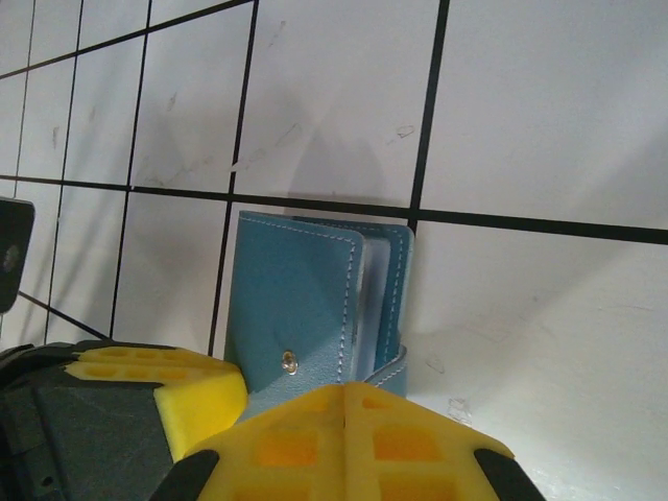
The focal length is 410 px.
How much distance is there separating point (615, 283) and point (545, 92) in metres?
0.060

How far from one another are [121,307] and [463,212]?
0.223 metres

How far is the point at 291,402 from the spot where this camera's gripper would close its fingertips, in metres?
0.017

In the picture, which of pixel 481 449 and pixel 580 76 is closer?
pixel 481 449

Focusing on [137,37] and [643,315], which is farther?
[137,37]

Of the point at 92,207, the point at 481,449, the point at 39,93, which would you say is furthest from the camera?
the point at 39,93

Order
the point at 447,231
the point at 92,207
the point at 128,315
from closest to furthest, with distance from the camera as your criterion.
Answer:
the point at 447,231 → the point at 128,315 → the point at 92,207

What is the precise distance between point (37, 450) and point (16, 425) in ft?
0.033

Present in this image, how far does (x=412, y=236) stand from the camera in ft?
0.472

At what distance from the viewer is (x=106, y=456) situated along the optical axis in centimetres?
13.1

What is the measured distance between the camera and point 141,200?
9.95 inches

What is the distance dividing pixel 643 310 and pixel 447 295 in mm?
54

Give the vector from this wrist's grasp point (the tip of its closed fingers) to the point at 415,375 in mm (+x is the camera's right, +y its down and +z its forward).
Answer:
(27, 8, 52)

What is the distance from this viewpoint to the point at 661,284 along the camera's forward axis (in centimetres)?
10.7

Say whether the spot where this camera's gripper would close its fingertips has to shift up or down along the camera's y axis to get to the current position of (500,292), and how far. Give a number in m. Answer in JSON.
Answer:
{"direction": "up", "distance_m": 0.022}

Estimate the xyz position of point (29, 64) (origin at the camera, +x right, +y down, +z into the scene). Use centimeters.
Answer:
(-27.5, -17.2, 36.9)

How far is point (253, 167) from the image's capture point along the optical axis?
197 mm

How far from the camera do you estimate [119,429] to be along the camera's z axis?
0.131 m

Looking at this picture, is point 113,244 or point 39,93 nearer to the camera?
point 113,244

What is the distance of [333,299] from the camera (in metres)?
0.140

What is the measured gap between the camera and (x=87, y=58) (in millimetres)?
303

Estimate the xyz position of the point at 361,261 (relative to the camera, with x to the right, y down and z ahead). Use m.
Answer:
(0.009, 0.002, 0.133)

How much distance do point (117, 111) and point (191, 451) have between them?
275 mm

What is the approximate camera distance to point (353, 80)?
16.5 cm

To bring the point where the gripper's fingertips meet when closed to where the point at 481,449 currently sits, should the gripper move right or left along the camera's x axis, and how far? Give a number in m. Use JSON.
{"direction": "right", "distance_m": 0.021}

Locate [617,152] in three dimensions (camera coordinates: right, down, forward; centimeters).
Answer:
(7.9, -2.8, 11.3)
